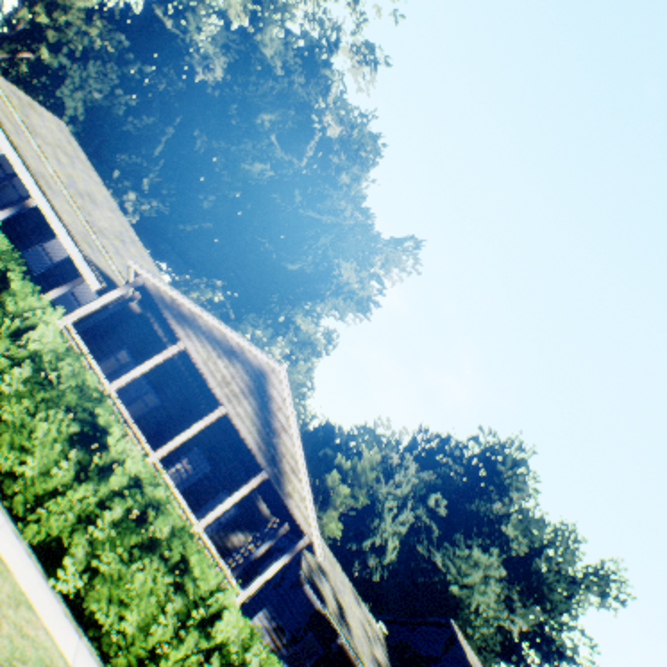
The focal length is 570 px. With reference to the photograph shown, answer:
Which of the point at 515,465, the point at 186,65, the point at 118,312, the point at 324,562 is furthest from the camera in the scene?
the point at 515,465

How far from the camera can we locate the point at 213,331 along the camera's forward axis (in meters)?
19.8

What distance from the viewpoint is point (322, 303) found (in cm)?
5391

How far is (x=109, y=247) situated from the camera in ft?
76.0

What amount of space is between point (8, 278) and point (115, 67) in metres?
43.1

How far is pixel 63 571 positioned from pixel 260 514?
1641 centimetres

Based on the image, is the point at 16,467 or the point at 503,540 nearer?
the point at 16,467

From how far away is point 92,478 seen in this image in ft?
29.3

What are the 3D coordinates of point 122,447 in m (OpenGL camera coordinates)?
(-3.06, -1.58, -9.09)

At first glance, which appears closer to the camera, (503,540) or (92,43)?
(92,43)

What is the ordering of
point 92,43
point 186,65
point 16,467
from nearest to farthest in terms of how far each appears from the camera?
point 16,467
point 92,43
point 186,65

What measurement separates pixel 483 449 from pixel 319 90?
37.1m

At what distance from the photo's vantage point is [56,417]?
8948mm

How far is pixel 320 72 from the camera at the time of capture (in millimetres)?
51770

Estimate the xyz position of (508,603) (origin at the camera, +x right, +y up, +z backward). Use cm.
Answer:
(1365, -2010, -4650)

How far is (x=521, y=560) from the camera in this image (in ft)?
172

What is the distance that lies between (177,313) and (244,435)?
4537 mm

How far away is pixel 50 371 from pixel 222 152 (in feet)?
150

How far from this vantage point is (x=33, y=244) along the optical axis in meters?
23.0

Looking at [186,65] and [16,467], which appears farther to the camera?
[186,65]

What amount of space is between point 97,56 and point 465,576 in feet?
161

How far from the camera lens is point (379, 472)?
154 ft

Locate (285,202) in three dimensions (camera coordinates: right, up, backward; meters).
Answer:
(-4.63, 13.27, -55.87)
